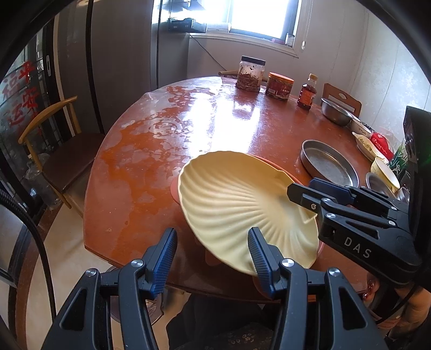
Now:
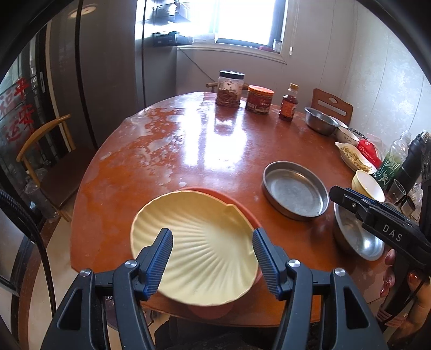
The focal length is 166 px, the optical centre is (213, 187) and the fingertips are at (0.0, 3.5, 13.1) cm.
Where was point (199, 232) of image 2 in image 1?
[249, 197]
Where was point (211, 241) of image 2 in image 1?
[264, 207]
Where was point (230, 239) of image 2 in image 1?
[283, 207]
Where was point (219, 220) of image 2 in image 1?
[269, 187]
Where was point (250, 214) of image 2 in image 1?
[298, 182]
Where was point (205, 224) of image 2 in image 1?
[255, 189]
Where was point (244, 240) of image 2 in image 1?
[298, 209]
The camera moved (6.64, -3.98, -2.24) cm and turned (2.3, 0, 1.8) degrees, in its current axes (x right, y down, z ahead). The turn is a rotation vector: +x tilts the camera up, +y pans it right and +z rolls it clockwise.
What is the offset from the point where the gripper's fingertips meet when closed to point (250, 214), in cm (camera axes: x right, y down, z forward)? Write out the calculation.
Match in image 1: (298, 182)
Lens distortion: too large to triangulate
Estimated depth ≈ 21.5 cm
Right of the camera = (x - centre x) · depth / focal length = (250 - 213) · 21.5 / 166 = 4.8 cm
Down from the camera = (y - centre y) · depth / focal length = (214 - 187) · 21.5 / 166 = 3.5 cm
Offset = (right, down, depth) - fingertips = (4.8, 3.5, 21.5) - (0.0, 3.5, 13.1) = (4.8, 0.0, 8.4) cm
Would closing now pinch that exact spot? no
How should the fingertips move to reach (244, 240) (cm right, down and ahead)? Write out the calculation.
Match in image 1: (298, 209)
Lens distortion: too large to triangulate
Estimated depth ≈ 18.8 cm
Right of the camera ≈ 3.7 cm
Down from the camera ≈ 6.3 cm
Offset = (right, down, depth) - fingertips = (3.7, 6.3, 18.8) - (0.0, 3.5, 13.1) = (3.7, 2.8, 5.7) cm
Would closing now pinch that exact spot? no
